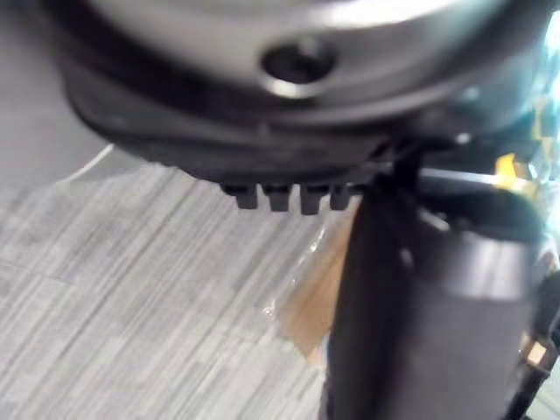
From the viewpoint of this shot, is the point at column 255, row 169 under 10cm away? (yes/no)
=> Yes
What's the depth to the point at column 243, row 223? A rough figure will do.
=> 83cm.
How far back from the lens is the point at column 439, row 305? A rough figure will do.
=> Its depth is about 5cm.
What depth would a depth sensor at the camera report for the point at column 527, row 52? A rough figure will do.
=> Looks like 4cm.
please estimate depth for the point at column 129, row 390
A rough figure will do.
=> Close to 81cm.
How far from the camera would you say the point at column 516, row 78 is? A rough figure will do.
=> Its depth is about 5cm.
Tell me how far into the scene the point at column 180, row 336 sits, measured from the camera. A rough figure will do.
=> I'd estimate 83cm.
